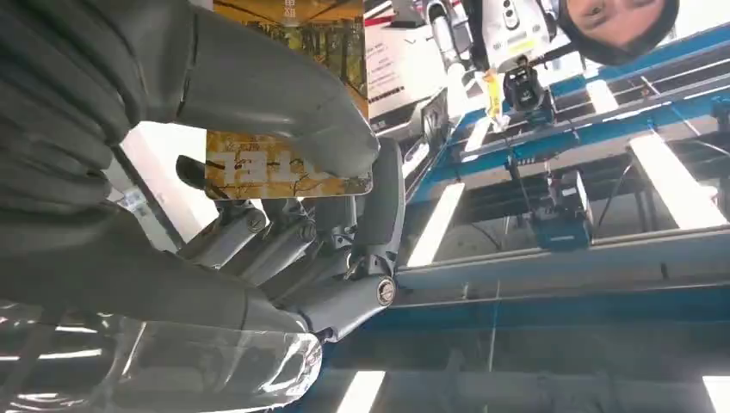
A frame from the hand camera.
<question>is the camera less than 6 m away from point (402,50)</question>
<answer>nope</answer>
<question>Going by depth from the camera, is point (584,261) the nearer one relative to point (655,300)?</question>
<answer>nope</answer>
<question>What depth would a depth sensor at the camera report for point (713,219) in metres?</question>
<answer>1.98</answer>
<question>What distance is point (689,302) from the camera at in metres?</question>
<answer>1.69</answer>
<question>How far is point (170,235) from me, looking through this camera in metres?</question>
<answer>3.72</answer>
